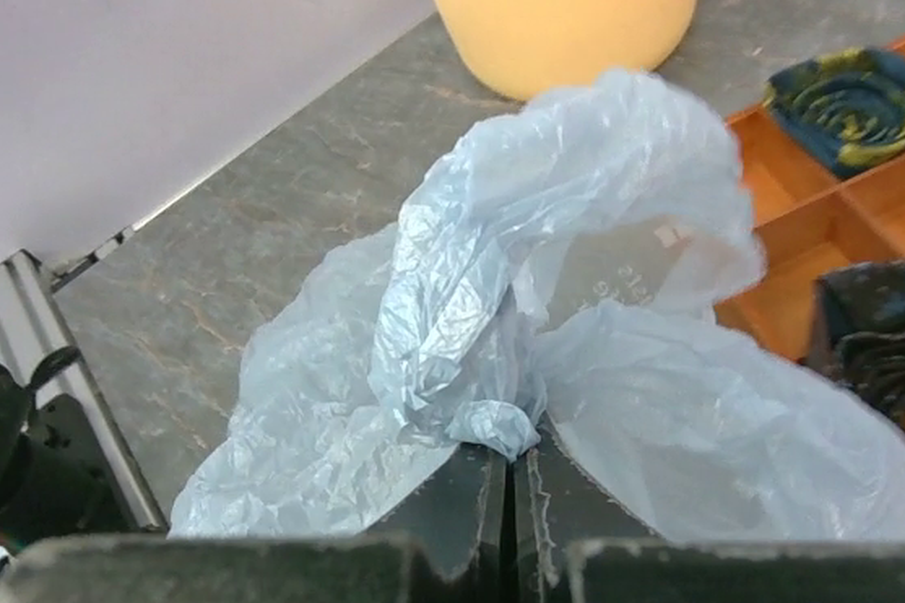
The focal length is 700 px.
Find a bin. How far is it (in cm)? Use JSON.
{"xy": [558, 8], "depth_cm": 48.8}
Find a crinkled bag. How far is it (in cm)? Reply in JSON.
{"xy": [551, 267], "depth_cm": 12.9}
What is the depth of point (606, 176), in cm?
13.2
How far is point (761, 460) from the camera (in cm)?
15.0
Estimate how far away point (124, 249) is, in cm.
61.4
